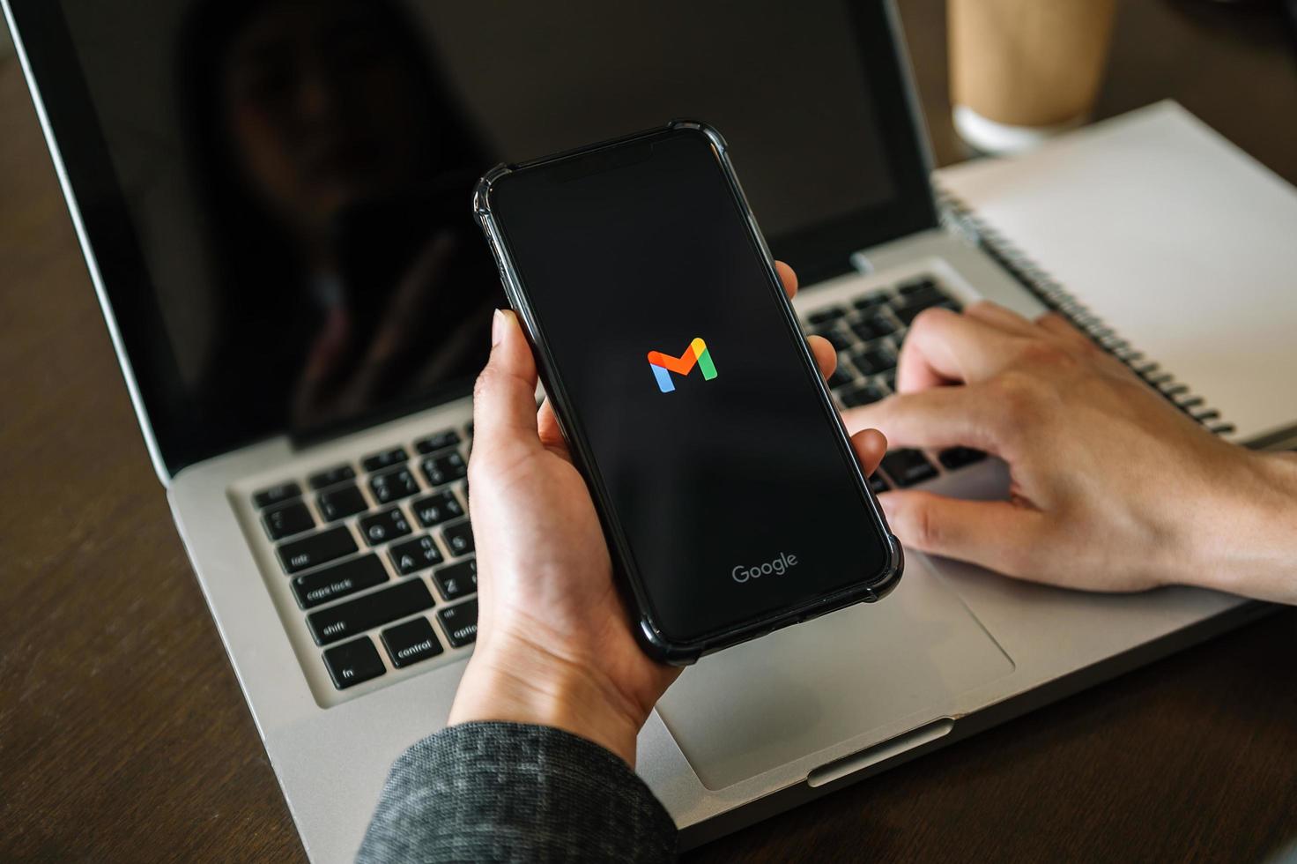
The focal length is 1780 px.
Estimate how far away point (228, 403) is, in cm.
62.3
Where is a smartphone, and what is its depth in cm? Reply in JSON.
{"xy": [684, 390], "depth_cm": 54.2}
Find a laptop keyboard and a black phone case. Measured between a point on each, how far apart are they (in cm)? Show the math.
Laptop keyboard: pixel (423, 536), depth ≈ 59.5 cm
Black phone case: pixel (582, 451), depth ≈ 53.0 cm
Gap in the image plane ≈ 6.3 cm
Depth gap = 59.5 - 53.0 = 6.5 cm
Total distance = √(gap in the image plane² + depth gap²) = √(6.3² + 6.5²) = 9.1 cm
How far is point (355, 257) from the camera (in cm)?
63.0
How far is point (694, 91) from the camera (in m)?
0.670
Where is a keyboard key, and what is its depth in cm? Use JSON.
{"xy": [368, 611], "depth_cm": 57.3}
